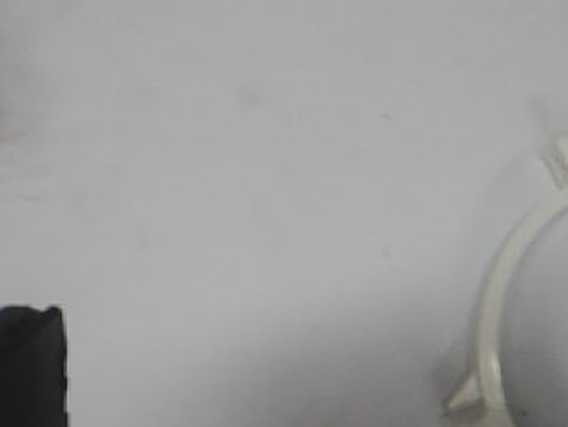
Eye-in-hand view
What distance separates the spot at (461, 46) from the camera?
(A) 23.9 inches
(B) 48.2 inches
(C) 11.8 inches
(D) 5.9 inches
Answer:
C
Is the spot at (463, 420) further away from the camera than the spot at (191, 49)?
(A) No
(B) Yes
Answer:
A
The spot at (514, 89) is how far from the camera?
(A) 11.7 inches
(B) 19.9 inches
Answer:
A
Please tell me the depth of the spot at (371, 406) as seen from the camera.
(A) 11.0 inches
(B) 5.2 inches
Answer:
A
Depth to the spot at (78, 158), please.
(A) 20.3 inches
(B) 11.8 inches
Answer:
B
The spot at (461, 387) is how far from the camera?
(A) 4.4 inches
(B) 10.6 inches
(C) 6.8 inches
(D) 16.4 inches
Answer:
B
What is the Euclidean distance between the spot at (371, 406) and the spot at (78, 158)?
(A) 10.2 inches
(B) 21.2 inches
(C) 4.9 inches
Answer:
C
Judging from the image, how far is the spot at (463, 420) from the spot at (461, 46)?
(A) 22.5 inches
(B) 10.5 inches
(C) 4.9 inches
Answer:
C
